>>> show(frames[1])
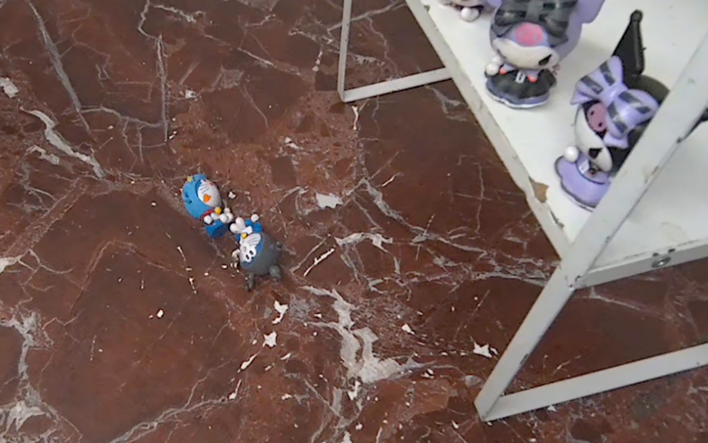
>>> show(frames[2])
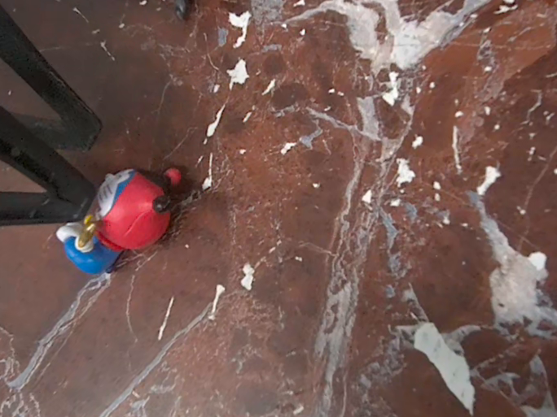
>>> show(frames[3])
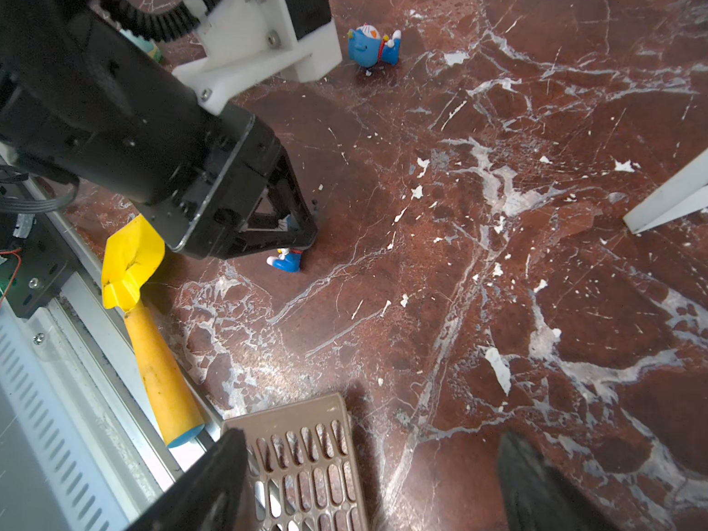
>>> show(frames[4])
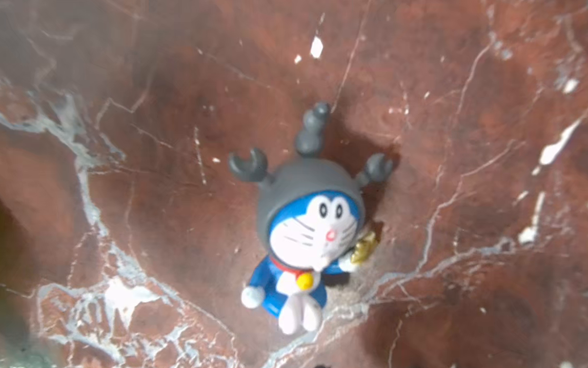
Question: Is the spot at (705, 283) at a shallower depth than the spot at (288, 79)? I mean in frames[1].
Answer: Yes

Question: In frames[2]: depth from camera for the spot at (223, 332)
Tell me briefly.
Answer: Maybe 20.4 centimetres.

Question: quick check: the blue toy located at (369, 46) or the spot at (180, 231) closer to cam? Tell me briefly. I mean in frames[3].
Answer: The spot at (180, 231) is nearer.

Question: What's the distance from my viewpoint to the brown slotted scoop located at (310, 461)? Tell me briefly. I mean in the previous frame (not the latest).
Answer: It's 20.7 centimetres away.

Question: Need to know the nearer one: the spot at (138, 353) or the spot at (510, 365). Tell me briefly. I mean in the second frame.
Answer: That's the spot at (510, 365).

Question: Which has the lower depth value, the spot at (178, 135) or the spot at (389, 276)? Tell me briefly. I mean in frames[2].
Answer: It's the spot at (389, 276).

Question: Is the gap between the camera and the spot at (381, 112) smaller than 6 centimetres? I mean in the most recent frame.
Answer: No

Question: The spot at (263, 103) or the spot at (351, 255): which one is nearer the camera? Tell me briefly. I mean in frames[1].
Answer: Looks like the spot at (351, 255).

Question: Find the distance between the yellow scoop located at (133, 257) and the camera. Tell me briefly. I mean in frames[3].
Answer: Around 26.6 centimetres.

